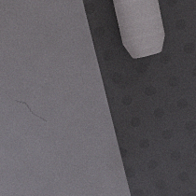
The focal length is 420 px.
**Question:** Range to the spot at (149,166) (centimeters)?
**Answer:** 19.2 centimeters.

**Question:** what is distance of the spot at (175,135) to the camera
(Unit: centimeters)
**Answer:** 19.0 centimeters.

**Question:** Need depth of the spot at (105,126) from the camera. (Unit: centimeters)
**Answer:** 18.5 centimeters.

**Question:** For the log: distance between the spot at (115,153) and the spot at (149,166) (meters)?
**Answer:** 0.017 meters.

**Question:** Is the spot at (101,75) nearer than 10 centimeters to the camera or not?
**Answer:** No.

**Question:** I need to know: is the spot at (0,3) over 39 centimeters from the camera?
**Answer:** No.

